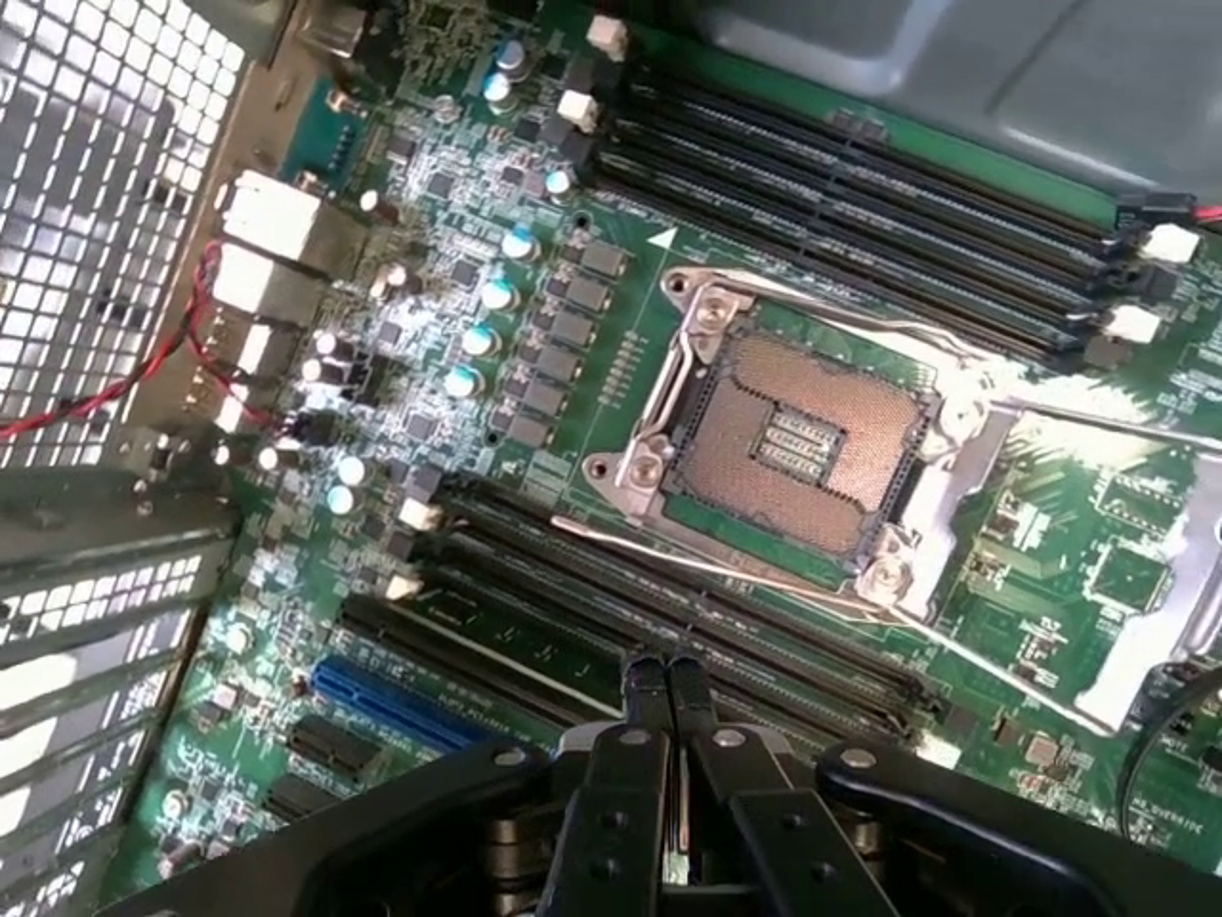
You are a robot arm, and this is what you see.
(1) In image pixel coordinates, with x growing rightward, does the empty CPU socket at pixel 793,436 have a smaller x value than the blue connector at pixel 392,705?
Solution: no
(2) Suppose a toss meant for the blue connector at pixel 392,705 hit the empty CPU socket at pixel 793,436 instead. Did it go wide to the left or right of the target, as seen by the camera?
Solution: right
(3) If the photo is cropped starting at the lower edge, would the empty CPU socket at pixel 793,436 be removed before the blue connector at pixel 392,705?
Solution: no
(4) Pushing a blind up over this picture from the bottom, which disappears first: the blue connector at pixel 392,705 or the empty CPU socket at pixel 793,436?
Solution: the blue connector
